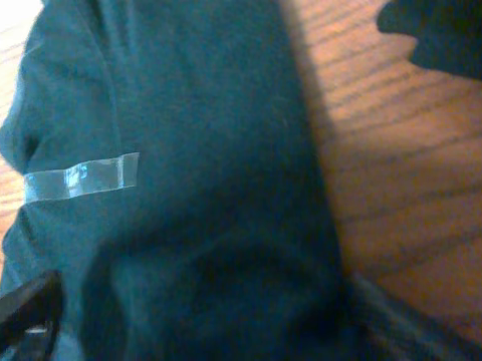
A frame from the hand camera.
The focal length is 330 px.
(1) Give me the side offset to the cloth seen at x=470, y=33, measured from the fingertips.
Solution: Roughly 7.1 centimeters right for the cloth seen at x=470, y=33.
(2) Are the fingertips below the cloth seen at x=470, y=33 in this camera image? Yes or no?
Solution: Yes.
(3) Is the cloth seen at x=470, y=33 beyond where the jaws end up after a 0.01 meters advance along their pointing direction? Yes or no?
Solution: Yes
